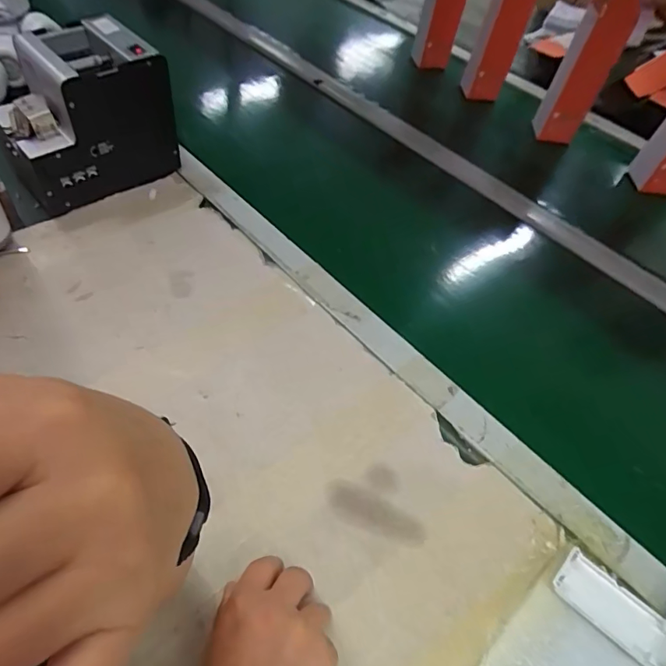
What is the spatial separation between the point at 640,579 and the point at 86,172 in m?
0.672

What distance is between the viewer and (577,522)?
41.4 centimetres

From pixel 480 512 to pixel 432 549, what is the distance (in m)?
0.057

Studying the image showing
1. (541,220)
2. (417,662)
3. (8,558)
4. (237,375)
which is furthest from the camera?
(541,220)

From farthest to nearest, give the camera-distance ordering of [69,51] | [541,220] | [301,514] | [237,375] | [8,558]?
[541,220] → [69,51] → [237,375] → [301,514] → [8,558]

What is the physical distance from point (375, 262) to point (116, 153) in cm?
62.9

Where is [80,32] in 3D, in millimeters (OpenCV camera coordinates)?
(-290, -340, 550)

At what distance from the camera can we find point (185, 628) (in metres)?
0.313

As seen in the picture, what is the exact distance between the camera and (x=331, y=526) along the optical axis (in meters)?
0.381

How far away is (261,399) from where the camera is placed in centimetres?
45.4

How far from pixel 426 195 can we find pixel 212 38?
24.34 inches

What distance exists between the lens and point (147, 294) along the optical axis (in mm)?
512

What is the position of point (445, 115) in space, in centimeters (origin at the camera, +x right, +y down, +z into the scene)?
(21.1, -41.3, 98.9)

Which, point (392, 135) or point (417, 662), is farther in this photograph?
point (392, 135)

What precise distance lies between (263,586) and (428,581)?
0.143 meters

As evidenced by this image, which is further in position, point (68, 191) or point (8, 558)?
point (68, 191)

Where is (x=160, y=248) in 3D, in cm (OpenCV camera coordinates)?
(-20.5, -9.8, 55.4)

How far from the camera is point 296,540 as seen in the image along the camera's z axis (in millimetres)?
369

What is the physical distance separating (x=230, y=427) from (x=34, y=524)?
338 millimetres

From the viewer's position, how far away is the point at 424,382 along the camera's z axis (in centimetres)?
49.1

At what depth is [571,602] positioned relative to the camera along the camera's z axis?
36.4cm

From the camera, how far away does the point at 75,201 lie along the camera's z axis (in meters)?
0.557

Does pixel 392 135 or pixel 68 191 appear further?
pixel 392 135
